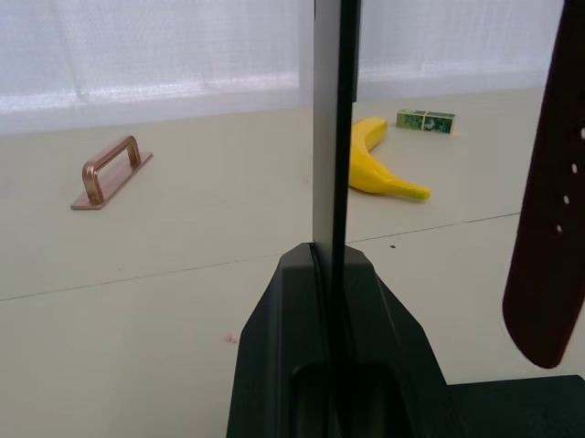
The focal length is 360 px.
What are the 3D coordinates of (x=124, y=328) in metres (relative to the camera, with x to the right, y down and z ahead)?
(-0.092, 0.061, 0.198)

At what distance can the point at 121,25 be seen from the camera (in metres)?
0.606

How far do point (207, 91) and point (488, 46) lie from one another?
59.8 centimetres

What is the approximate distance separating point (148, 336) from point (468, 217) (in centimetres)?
24.4

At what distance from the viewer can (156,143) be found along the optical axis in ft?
1.550

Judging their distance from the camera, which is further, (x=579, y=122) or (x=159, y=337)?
(x=159, y=337)

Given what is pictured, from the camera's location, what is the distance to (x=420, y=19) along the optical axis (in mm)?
703

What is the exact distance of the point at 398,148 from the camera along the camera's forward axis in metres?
0.422

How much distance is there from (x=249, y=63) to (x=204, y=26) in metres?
0.099

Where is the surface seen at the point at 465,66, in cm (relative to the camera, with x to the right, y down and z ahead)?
(37.8, -33.0, 76.6)

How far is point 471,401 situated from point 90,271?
236 millimetres

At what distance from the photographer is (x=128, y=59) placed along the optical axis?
2.076ft

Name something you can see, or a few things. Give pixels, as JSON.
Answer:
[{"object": "holed strap", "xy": [547, 201]}]

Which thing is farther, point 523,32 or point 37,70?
point 523,32

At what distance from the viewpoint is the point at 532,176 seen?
8.2cm

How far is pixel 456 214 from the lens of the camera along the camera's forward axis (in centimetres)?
28.7

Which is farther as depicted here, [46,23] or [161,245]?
[46,23]

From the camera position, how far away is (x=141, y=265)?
24.8 centimetres
